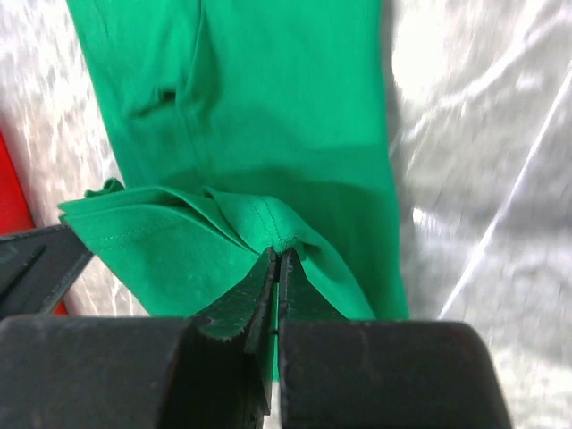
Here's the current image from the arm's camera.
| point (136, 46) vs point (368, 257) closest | Point (368, 257) |
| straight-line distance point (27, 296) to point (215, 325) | 184 mm |
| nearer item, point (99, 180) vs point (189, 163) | Point (189, 163) |
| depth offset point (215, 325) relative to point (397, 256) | -116 mm |
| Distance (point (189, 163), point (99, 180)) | 130 mm |
